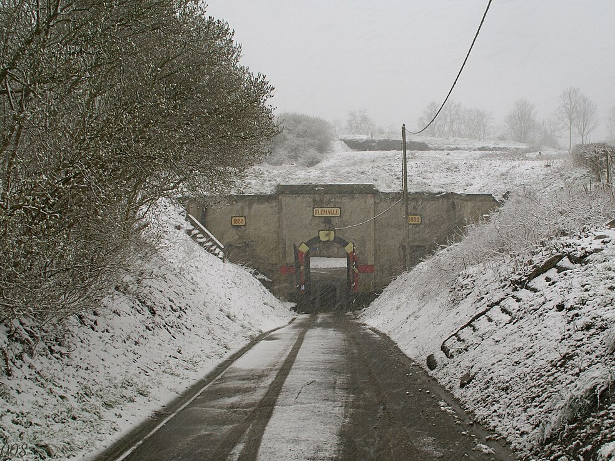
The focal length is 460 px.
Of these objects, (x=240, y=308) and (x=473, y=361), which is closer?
(x=473, y=361)

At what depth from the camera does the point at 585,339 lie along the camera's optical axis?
5.25 m

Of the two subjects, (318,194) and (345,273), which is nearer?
(318,194)

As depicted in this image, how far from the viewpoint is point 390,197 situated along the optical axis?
29041 mm

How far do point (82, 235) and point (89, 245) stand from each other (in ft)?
0.76

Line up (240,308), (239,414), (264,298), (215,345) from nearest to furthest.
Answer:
(239,414), (215,345), (240,308), (264,298)

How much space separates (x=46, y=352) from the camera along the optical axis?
21.5 feet

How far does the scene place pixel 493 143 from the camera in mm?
72077

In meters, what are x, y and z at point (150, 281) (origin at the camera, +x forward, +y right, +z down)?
(11.91, -4.03, 1.30)

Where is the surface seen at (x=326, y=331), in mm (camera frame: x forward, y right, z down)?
(15940, 671, 3494)

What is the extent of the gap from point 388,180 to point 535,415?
2753 cm

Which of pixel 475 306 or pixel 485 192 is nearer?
pixel 475 306

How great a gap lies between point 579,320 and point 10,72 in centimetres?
776

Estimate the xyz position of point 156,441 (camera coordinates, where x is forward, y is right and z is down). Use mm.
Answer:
(5394, -1752, 2451)

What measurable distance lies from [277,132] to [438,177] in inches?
946

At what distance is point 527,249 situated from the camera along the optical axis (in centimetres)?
966

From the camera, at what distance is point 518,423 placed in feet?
16.4

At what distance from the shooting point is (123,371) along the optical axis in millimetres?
7582

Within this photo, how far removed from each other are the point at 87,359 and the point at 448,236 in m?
24.6

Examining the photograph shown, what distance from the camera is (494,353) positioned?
6.80m

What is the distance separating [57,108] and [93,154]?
75 centimetres

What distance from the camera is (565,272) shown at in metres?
7.26

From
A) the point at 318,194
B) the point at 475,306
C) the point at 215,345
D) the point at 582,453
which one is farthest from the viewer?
the point at 318,194
